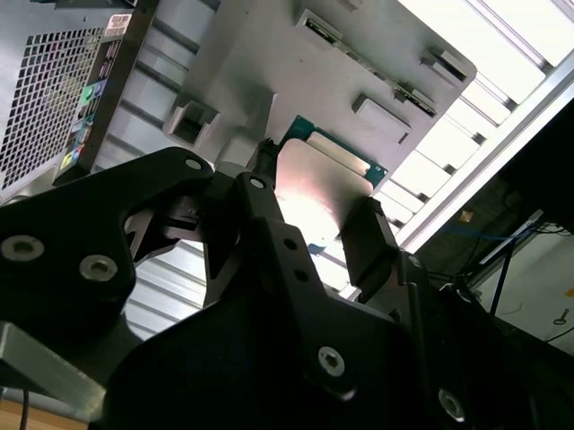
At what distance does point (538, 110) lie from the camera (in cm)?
33.3

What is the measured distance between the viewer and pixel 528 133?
34.5cm

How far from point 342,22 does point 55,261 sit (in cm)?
29.5

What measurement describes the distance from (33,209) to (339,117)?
292 millimetres

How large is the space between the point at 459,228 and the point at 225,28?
1.291 m

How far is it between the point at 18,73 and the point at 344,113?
243mm

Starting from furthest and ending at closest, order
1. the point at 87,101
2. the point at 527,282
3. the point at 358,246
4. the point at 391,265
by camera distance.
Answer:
1. the point at 527,282
2. the point at 87,101
3. the point at 358,246
4. the point at 391,265

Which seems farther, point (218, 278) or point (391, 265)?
point (391, 265)

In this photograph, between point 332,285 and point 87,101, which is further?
point 332,285

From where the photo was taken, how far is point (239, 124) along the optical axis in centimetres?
33.4

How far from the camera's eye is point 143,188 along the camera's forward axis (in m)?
0.090

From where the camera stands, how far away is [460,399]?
6.9cm

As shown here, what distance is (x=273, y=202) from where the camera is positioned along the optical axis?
0.108 m

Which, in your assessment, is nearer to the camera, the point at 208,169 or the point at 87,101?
the point at 208,169

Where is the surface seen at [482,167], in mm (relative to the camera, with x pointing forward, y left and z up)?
(364, -203, 47)

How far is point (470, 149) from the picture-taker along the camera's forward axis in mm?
353

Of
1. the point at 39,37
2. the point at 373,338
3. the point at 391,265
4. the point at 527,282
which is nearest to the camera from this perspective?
the point at 373,338

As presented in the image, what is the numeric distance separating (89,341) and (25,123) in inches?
8.36

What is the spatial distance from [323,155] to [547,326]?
170.5 cm

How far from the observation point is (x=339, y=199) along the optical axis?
0.153m

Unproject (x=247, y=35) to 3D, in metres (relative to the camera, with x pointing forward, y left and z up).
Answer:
(0.296, 0.033, 0.150)

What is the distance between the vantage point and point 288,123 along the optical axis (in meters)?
0.333

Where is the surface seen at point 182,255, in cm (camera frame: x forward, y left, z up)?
(42.0, 12.3, -5.1)
